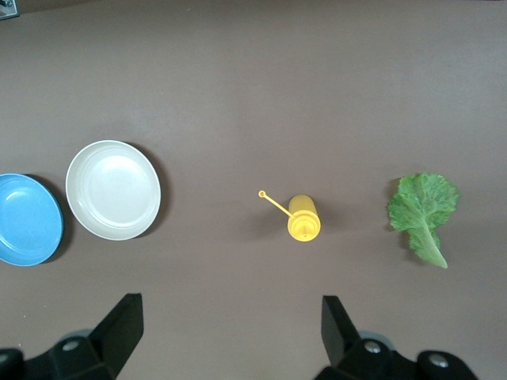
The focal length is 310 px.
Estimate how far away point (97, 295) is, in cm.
66.3
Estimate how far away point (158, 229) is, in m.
0.62
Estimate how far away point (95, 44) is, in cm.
57.9
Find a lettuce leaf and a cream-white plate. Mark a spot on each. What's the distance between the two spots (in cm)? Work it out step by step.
Lettuce leaf: pixel (423, 203), depth ~ 53.5 cm
Cream-white plate: pixel (112, 181), depth ~ 61.1 cm
Gap across the image ~ 58.4 cm
Depth gap = 61.1 - 53.5 = 7.6 cm
Straight-line distance = sqrt(gap across the image**2 + depth gap**2) = sqrt(58.4**2 + 7.6**2) = 58.9 cm
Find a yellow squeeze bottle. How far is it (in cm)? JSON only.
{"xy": [303, 226], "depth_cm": 43.7}
